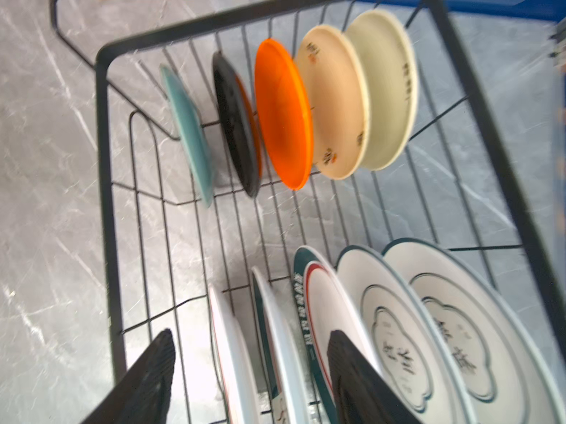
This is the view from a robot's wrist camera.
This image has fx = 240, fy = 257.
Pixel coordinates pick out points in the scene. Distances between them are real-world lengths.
The straight-line distance between the spot at 23,48 and the spot at 347,369 is 62.3 centimetres.
The straight-line distance between the spot at 41,406 and the spot at 403,139 is 52.6 centimetres.
The straight-line distance between the spot at 200,238 and the spot at 170,357 is 25.7 centimetres.
Between the spot at 28,370 and the spot at 347,369, the one closer to the camera is the spot at 347,369.
Of the spot at 403,139 and the spot at 23,48, the camera is farther from the spot at 23,48.
The range from the camera to the spot at 41,406 is 29.1 centimetres.
By my estimate, the spot at 200,238 is 33.0 centimetres from the camera.
